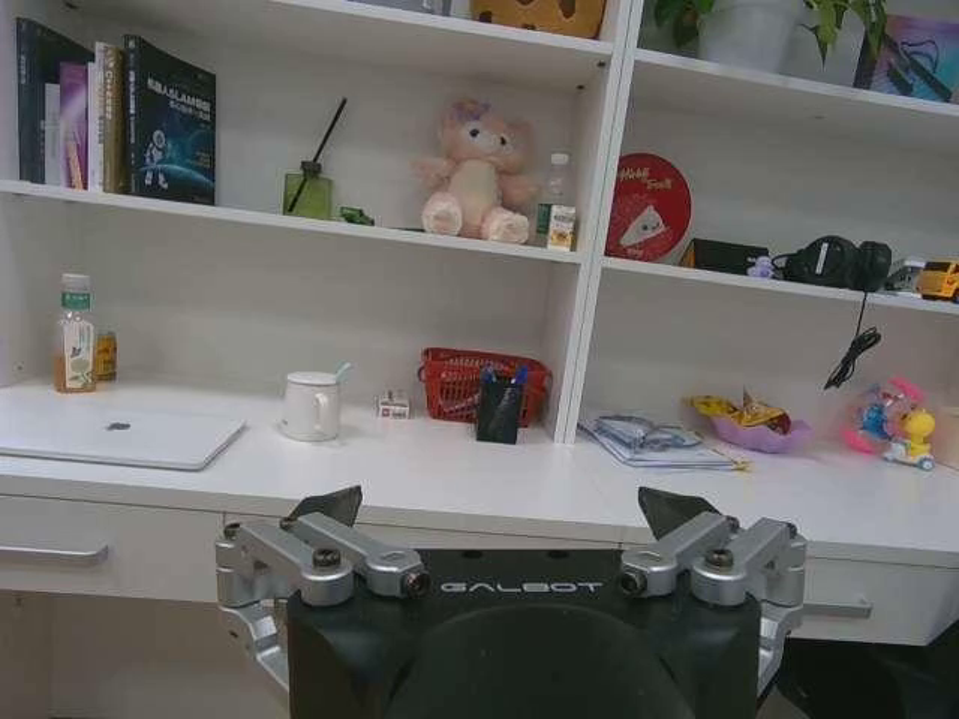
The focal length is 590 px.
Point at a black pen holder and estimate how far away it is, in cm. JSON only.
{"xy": [498, 409], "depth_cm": 102.2}
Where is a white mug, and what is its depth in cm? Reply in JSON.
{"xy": [312, 406], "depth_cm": 90.3}
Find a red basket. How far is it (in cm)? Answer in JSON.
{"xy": [451, 387], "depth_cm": 111.1}
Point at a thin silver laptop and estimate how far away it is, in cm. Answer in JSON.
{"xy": [122, 438], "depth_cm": 79.3}
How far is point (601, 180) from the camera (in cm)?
99.7
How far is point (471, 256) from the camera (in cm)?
122.0
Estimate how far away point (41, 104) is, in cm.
97.0
